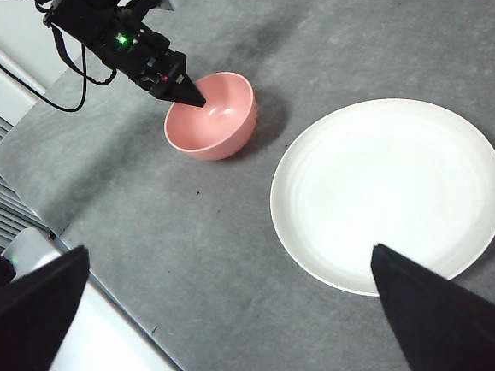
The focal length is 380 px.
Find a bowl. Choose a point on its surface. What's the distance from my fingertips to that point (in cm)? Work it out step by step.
Where the fingertips would meet: pixel (233, 257), depth ≈ 12.3 cm
Bowl: pixel (210, 132), depth ≈ 51.6 cm
Ahead = object depth − fingertip depth = 51.6 − 12.3 = 39.3 cm
Right of the fingertips ≈ -2.7 cm
Down from the fingertips ≈ -7.3 cm
Straight-line distance = √(ahead² + right² + down²) = √(39.3² + (-2.7)² + (-7.3)²) = 40.1 cm
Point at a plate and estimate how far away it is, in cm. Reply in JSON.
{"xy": [397, 173], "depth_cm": 37.1}
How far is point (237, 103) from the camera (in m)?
0.497
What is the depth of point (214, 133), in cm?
51.4
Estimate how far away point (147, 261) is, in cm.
45.4
